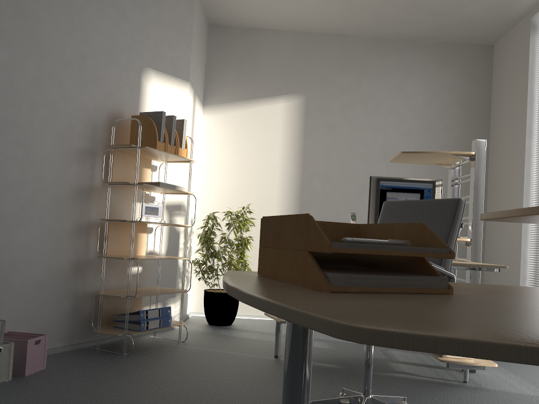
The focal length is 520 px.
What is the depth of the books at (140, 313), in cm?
368.5
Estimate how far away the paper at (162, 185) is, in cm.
381.3
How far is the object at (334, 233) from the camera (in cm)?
92.3
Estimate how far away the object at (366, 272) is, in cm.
92.1
